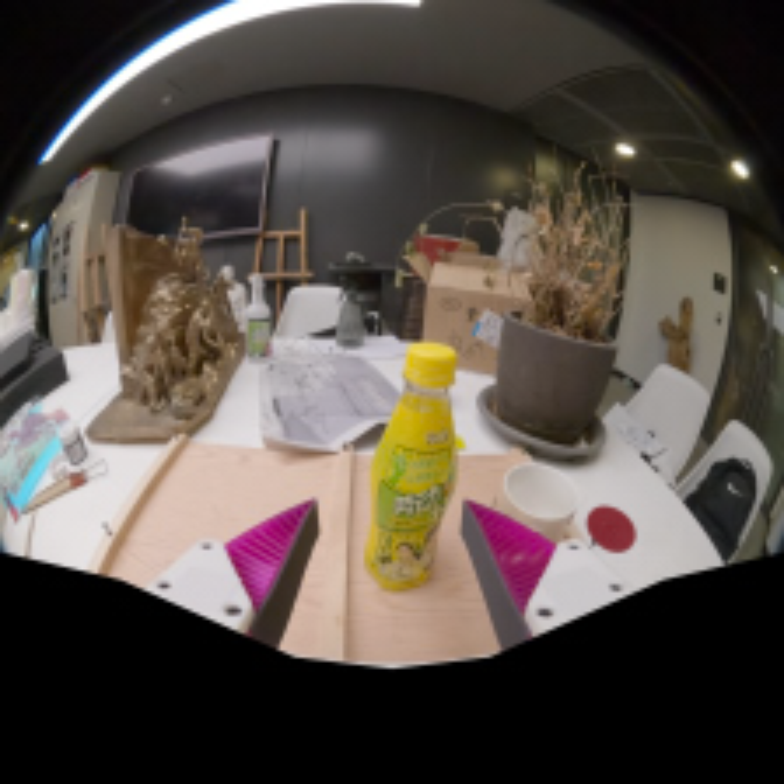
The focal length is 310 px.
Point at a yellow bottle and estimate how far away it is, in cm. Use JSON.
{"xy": [414, 463], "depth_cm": 18.8}
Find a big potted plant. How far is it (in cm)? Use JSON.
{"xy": [558, 351], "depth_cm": 40.4}
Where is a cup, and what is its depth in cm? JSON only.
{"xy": [537, 495], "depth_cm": 30.5}
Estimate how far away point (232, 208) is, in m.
1.823
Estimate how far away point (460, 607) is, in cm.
23.1
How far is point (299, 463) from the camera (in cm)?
41.5
